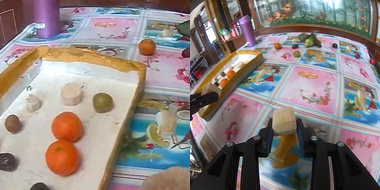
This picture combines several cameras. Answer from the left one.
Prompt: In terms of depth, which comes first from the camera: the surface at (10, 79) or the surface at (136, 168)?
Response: the surface at (136, 168)

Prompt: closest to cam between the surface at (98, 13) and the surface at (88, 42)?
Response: the surface at (88, 42)

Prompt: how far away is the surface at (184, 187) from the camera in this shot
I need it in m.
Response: 0.086 m

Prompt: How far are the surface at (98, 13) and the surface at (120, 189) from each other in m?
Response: 0.504 m

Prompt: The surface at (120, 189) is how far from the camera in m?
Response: 0.196 m

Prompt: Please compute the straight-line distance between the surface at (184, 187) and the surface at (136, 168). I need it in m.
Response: 0.131 m

